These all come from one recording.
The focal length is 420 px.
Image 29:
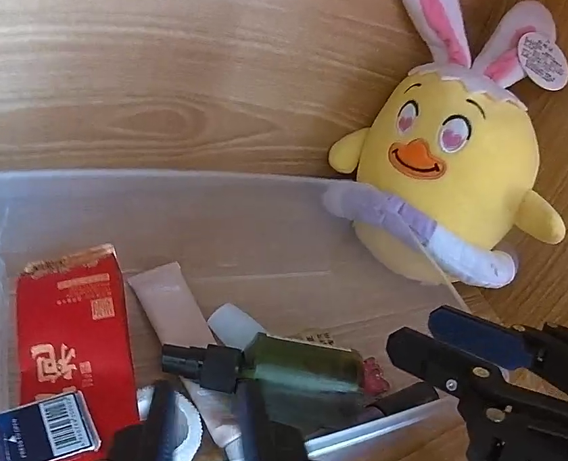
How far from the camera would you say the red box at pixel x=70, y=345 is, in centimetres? Close to 16.4 cm.
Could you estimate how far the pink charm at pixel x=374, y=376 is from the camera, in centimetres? Depth: 24.6 cm.
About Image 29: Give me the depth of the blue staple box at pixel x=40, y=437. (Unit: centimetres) The depth is 12.3 cm.
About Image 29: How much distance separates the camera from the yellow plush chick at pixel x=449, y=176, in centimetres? 27.8 cm or so.
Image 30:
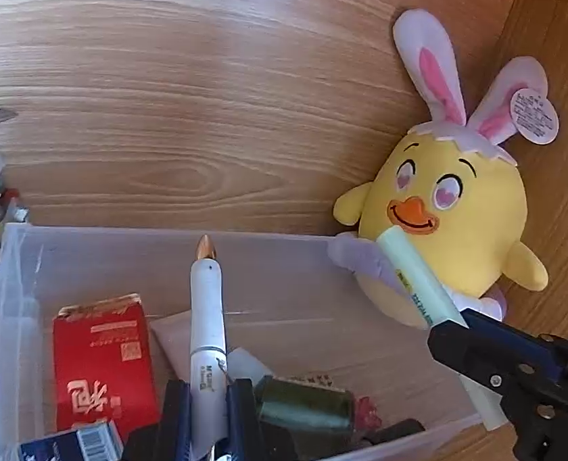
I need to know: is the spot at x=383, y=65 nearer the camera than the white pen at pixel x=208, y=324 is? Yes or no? No.
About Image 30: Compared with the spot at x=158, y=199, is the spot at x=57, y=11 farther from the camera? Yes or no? No.
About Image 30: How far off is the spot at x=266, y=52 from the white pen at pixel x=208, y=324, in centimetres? approx 23.7 cm
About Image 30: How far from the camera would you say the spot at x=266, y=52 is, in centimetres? 29.9 cm from the camera.
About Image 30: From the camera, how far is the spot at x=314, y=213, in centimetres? 42.0 cm.
